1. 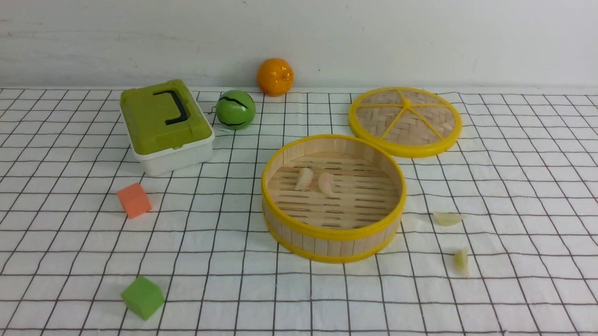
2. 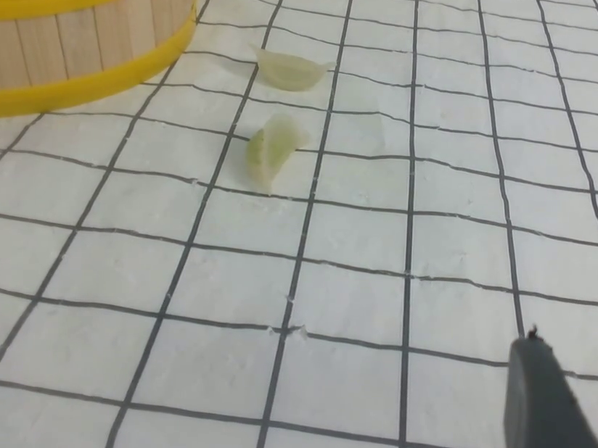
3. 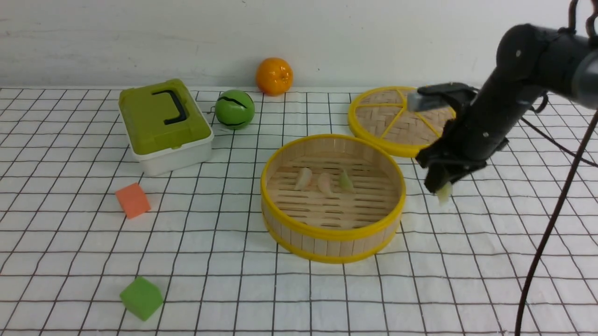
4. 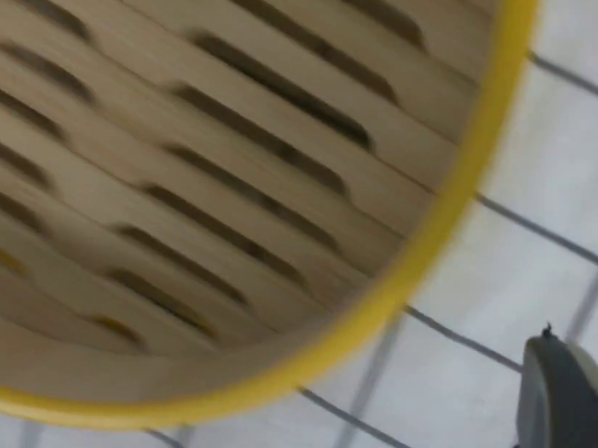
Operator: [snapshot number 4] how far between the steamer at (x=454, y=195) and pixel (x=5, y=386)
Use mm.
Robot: 121 mm
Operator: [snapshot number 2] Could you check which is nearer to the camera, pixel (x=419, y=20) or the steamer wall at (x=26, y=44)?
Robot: the steamer wall at (x=26, y=44)
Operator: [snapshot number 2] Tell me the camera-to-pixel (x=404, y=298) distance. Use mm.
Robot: 266 mm
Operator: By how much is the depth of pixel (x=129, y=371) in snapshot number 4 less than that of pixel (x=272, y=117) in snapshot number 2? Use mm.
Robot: 168 mm
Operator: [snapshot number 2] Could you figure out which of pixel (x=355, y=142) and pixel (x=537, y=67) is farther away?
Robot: pixel (x=537, y=67)
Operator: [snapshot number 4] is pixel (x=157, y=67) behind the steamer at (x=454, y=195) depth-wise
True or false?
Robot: true
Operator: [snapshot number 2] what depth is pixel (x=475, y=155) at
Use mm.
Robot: 336 mm
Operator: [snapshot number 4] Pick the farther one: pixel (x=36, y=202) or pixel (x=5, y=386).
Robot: pixel (x=36, y=202)
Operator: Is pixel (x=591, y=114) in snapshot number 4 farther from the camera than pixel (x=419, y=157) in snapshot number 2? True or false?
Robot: false
